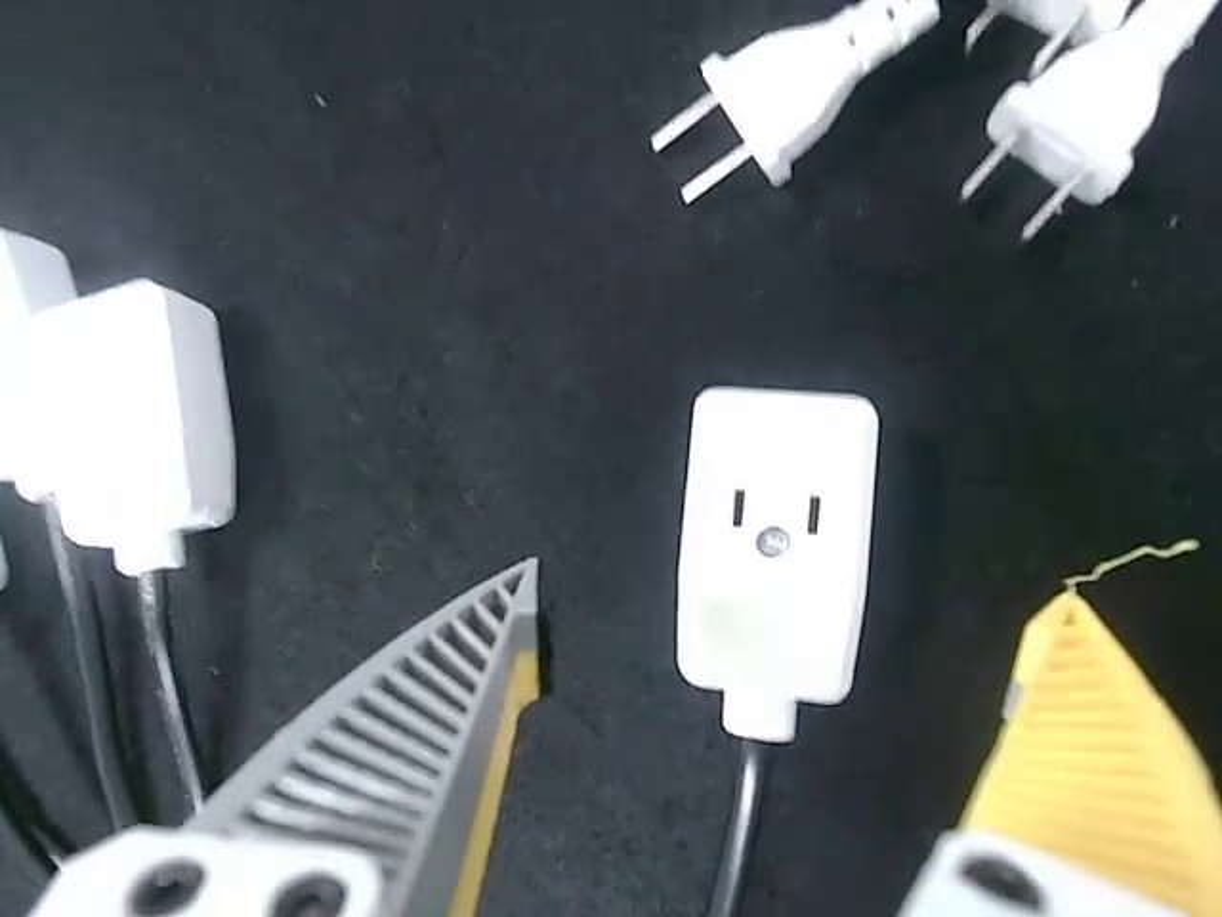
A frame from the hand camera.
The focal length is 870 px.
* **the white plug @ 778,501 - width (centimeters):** 3
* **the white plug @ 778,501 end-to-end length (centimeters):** 6
